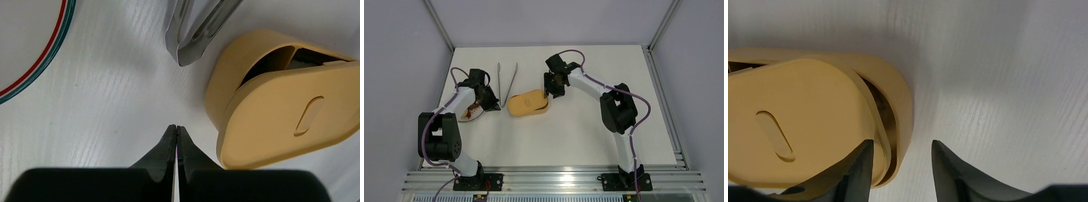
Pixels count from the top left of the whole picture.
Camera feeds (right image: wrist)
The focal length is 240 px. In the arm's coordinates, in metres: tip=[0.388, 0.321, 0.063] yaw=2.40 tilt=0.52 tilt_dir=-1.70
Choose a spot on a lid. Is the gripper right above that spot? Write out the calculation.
Lid: at (780, 123)
Spot straight below the gripper: (922, 111)
Gap right in the picture ≈ -0.094 m
Gap up in the picture ≈ 0.001 m
Picture right, in the arm's axes = (cos(yaw), sin(yaw)) = (cos(2.40), sin(2.40)) = (-0.737, 0.675)
Picture up, in the arm's axes = (-sin(yaw), cos(yaw)) = (-0.675, -0.737)
Move = gap right · picture right + gap up · picture up = -0.094 · (-0.737, 0.675) + 0.001 · (-0.675, -0.737) = (0.069, -0.064) m
New position = tip + move = (0.388, 0.321) + (0.069, -0.064) = (0.457, 0.257) m
Distance to move = √(0.069² + (-0.064)²) = 0.094 m
Lined up (within 0.02 m)? 0.094 ≥ 0.02, so no
